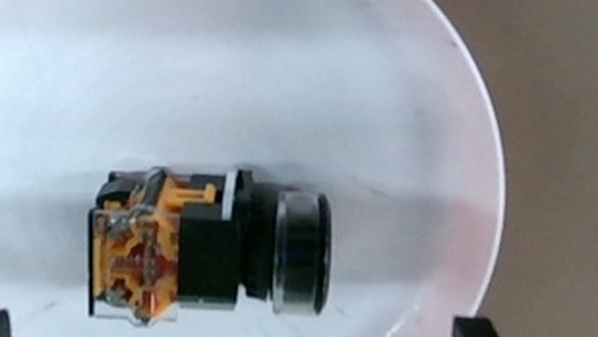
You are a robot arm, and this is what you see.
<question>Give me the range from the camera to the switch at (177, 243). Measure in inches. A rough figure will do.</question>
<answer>About 8 inches.</answer>
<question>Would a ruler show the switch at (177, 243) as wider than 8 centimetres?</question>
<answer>No</answer>
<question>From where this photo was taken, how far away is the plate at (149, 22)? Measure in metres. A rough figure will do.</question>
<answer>The camera is 0.21 metres from the plate at (149, 22).</answer>
